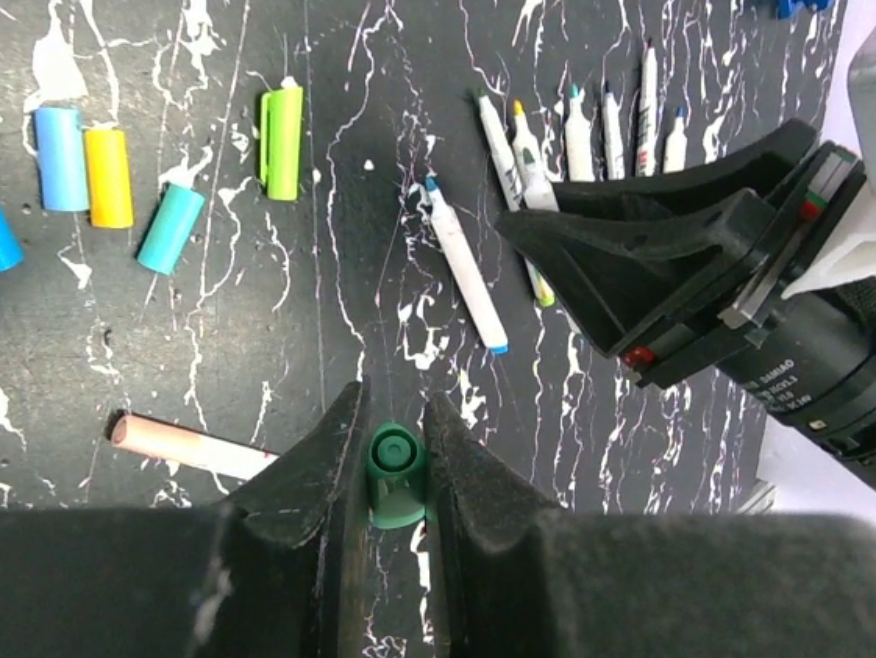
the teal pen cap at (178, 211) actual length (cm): 3.1
